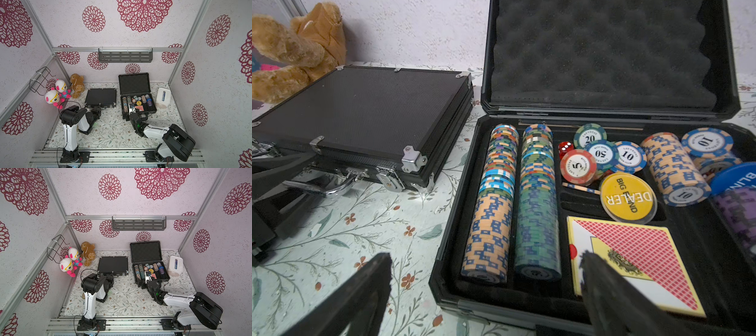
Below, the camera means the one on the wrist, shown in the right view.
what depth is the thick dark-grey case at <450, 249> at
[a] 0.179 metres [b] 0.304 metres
[a] 0.179 metres
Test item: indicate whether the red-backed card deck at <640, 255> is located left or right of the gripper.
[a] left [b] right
[b] right
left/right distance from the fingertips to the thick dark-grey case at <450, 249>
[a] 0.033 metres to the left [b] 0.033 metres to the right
[a] 0.033 metres to the left
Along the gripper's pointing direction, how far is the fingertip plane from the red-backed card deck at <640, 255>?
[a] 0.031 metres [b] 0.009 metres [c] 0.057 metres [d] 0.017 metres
[c] 0.057 metres
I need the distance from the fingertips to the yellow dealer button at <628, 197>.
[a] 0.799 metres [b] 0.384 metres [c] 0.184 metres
[c] 0.184 metres
